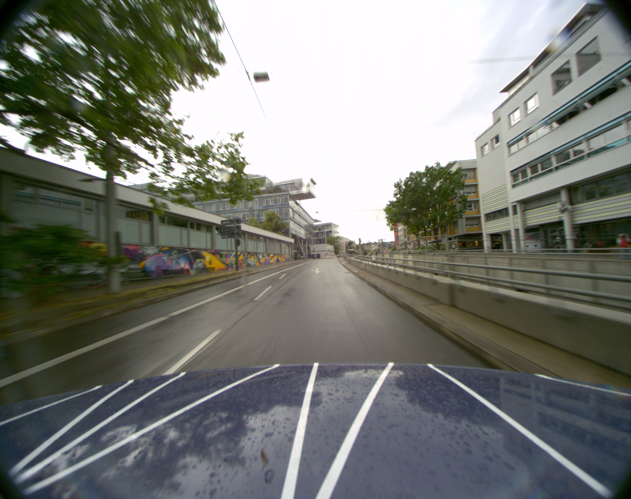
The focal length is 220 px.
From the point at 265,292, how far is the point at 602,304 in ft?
45.0

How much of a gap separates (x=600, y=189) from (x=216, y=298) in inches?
1208

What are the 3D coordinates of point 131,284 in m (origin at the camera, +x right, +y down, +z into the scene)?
(-11.20, 1.99, 13.42)

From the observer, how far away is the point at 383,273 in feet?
35.3

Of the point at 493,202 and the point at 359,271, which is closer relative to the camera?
the point at 359,271

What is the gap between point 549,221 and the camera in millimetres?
22037

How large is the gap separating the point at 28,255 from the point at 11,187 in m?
7.39

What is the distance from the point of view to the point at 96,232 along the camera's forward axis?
39.6 feet

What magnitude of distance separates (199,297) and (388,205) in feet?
165

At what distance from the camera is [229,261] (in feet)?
77.2

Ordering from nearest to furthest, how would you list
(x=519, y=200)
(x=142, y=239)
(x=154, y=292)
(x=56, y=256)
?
(x=56, y=256), (x=154, y=292), (x=142, y=239), (x=519, y=200)

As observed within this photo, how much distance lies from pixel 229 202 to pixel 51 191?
26.5 ft

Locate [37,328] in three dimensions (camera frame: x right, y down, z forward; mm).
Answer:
(-6182, 1694, 4906)

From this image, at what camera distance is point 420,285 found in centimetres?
669

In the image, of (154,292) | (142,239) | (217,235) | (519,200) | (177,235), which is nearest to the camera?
(154,292)

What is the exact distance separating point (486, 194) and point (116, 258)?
132 ft

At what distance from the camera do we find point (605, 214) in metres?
17.5

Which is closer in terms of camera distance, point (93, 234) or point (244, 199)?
point (244, 199)

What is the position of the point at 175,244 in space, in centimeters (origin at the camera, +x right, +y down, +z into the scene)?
(-1095, -60, 1719)

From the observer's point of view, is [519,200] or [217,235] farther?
[519,200]

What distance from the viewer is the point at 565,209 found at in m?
19.9

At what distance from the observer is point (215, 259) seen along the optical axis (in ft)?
69.8

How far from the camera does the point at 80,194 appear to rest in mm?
11321
